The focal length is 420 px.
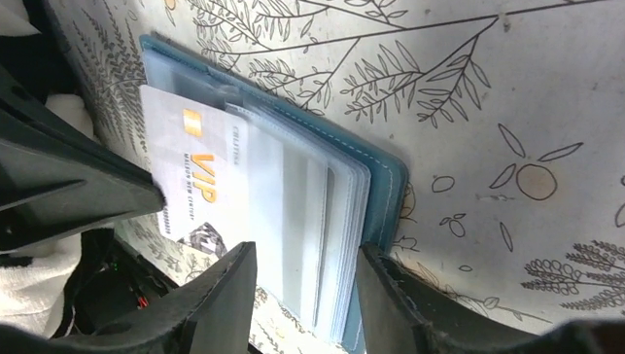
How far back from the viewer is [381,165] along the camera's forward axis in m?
0.13

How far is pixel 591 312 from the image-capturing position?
10.1 centimetres

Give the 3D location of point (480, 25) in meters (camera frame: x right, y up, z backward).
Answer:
(0.038, 0.034, -0.096)

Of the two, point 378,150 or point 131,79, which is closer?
point 378,150

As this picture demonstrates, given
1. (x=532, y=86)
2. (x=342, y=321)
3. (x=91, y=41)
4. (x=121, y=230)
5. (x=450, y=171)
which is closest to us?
(x=532, y=86)

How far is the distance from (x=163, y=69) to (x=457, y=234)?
0.490 feet

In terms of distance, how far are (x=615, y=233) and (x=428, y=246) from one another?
0.05m

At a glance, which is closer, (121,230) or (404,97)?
(404,97)

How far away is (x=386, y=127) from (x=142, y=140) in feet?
0.70

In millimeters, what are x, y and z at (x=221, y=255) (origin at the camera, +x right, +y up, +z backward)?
(-46, -40, -211)

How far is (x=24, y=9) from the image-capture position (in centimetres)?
31.5

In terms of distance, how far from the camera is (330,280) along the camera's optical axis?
0.16 metres

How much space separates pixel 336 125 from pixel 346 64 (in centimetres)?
2.2

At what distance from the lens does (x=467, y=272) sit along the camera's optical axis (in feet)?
0.41

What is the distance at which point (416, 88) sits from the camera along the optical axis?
0.374 feet

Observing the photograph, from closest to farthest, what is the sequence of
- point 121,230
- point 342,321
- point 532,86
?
point 532,86 < point 342,321 < point 121,230

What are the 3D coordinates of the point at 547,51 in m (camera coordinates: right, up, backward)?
(0.048, 0.026, -0.087)

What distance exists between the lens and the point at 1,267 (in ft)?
0.78

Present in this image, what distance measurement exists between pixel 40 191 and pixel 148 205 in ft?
0.16

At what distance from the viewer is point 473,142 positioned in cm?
10.7

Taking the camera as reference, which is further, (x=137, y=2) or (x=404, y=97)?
(x=137, y=2)

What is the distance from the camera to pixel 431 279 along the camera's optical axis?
13.7cm

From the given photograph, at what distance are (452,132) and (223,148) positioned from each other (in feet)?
0.31
